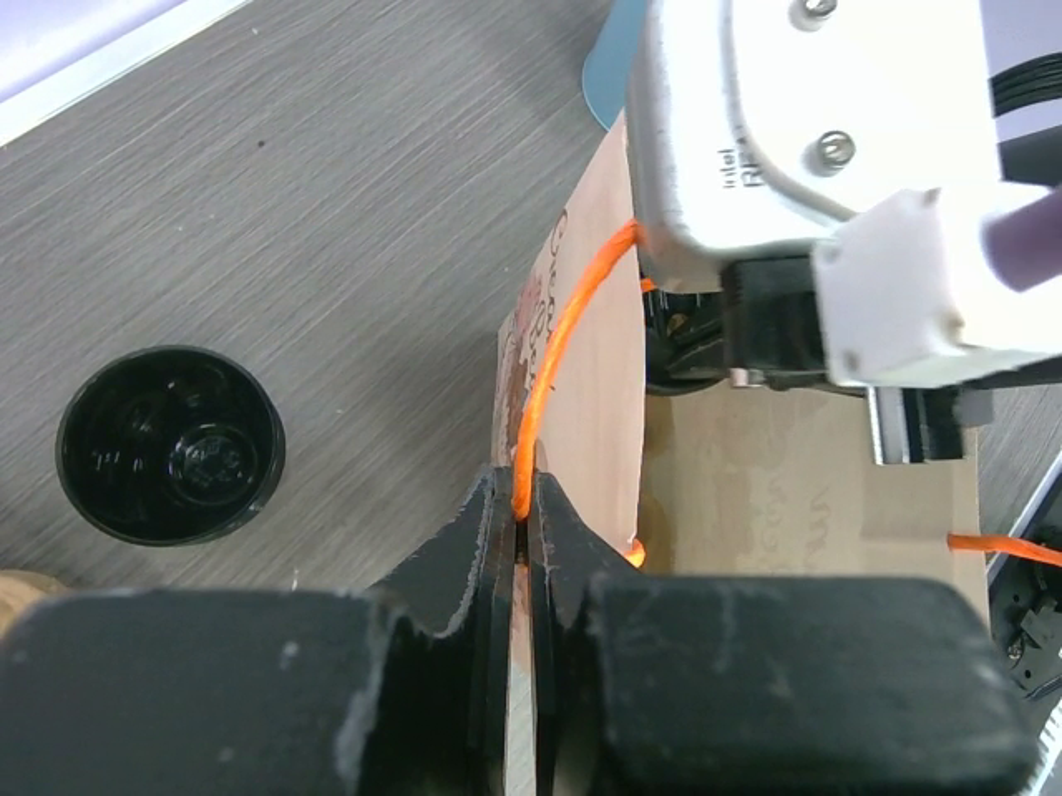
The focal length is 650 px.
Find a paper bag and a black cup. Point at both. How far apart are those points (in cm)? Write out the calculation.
Paper bag: pixel (594, 407), depth ≈ 19.8 cm
Black cup: pixel (171, 435), depth ≈ 35.5 cm
Offset across the image ≈ 21.7 cm
Depth offset = 35.5 - 19.8 = 15.7 cm
Distance = √(offset across the image² + depth offset²) = √(21.7² + 15.7²) = 26.8 cm
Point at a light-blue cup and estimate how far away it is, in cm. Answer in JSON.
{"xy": [606, 67], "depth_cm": 48.2}
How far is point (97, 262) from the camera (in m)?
0.405
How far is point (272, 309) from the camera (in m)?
0.426
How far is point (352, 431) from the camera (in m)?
0.423
